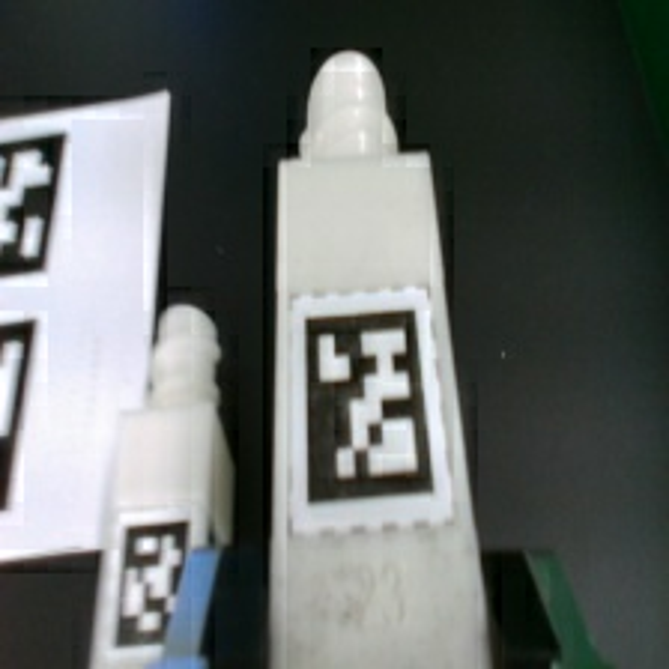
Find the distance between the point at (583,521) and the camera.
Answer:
About 0.167 m from the camera.
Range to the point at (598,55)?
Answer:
Maybe 0.239 m.
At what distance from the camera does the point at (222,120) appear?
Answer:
It's 0.234 m away.
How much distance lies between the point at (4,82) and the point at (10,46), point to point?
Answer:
It comes to 0.017 m.
